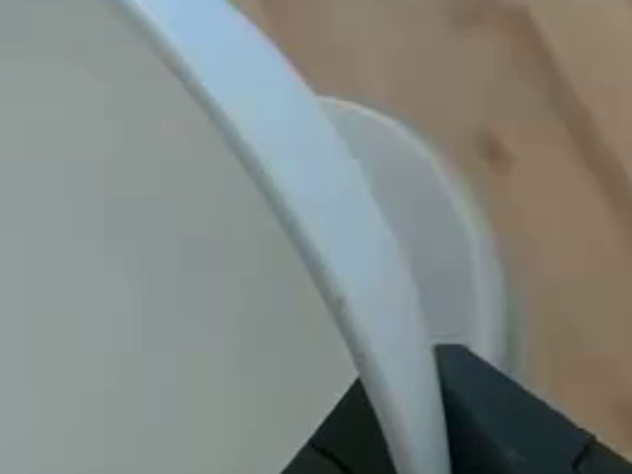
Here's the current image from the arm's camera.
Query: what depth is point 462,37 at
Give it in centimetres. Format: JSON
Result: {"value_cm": 40.6}
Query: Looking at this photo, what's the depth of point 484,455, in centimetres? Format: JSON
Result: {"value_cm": 7.8}
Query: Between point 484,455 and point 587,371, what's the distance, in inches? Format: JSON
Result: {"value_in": 10.9}
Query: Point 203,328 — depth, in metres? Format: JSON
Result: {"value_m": 0.124}
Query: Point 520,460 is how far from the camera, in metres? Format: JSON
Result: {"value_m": 0.071}
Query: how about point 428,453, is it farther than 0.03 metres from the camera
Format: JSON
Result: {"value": true}
